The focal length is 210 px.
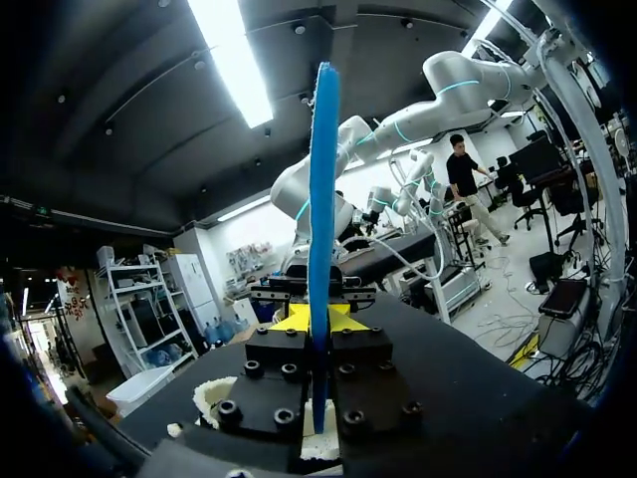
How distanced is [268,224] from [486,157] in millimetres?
6638

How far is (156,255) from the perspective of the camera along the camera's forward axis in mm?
2964

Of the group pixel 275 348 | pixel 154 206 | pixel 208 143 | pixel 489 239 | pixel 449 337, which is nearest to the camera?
pixel 275 348

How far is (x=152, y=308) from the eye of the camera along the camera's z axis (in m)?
2.214

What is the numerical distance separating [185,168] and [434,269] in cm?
424.6

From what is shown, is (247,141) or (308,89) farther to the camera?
(247,141)

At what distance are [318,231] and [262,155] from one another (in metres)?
4.696

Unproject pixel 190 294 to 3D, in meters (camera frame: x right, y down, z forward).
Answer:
(-2.409, 1.113, 3.251)

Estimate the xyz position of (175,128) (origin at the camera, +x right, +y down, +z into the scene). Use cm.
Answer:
(-217.9, -158.2, 231.4)

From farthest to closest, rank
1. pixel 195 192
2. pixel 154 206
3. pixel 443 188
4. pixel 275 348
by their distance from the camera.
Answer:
pixel 195 192, pixel 154 206, pixel 443 188, pixel 275 348

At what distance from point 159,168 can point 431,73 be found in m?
4.168

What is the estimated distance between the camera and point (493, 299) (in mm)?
1284

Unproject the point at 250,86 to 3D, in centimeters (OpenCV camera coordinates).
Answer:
(-64.7, -136.1, 150.6)

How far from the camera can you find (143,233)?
10.755 ft

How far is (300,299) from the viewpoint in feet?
0.665

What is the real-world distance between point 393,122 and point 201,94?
9.276 feet

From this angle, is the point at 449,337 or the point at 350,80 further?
the point at 350,80

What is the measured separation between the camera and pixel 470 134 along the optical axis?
4.964 metres

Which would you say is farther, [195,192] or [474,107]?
[195,192]

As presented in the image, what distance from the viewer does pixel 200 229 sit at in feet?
14.782

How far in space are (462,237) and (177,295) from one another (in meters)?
4.554

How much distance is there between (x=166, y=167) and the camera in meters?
2.978

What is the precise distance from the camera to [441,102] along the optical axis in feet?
1.140
